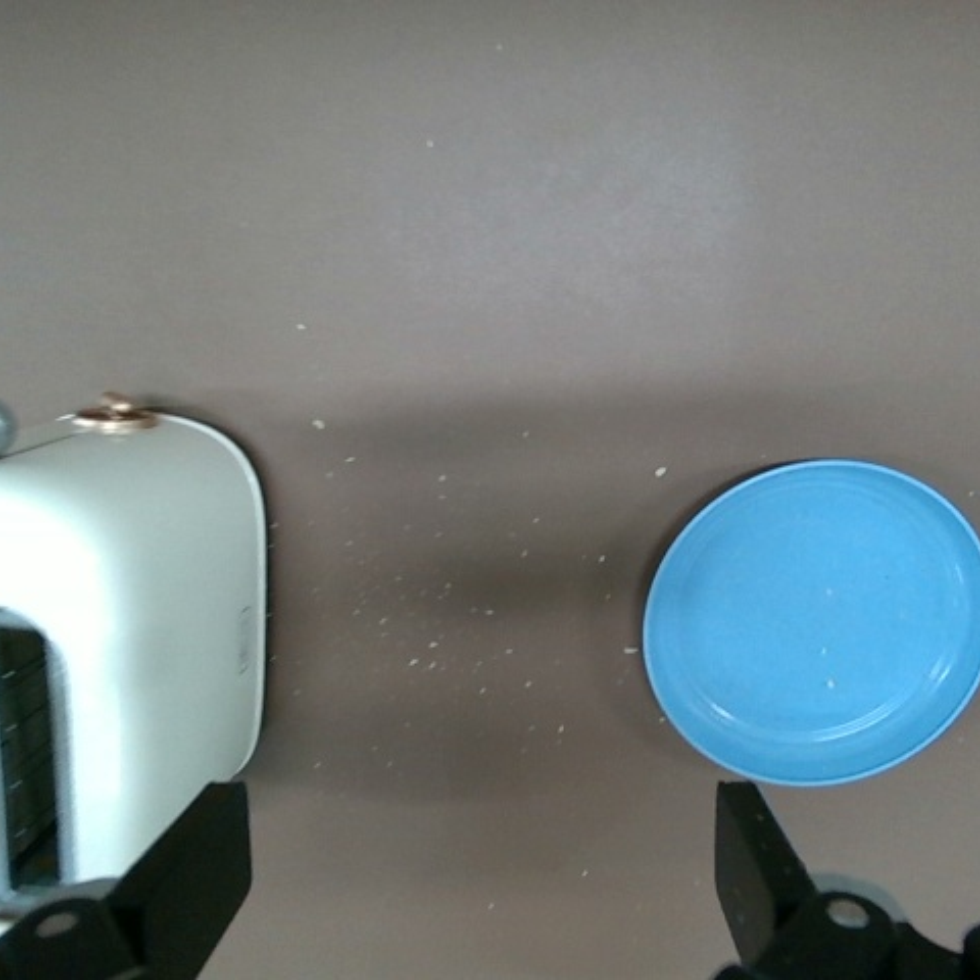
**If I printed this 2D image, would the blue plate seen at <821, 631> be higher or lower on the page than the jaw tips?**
The blue plate seen at <821, 631> is higher in the 2D image.

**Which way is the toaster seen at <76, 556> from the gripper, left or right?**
Left.

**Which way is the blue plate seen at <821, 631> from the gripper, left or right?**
Right.

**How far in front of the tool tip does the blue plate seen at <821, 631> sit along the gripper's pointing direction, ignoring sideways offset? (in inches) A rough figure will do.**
12 inches.

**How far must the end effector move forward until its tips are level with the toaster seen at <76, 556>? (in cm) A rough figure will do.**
14 centimeters.

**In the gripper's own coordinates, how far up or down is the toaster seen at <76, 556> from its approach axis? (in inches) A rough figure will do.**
Up 1 inch.

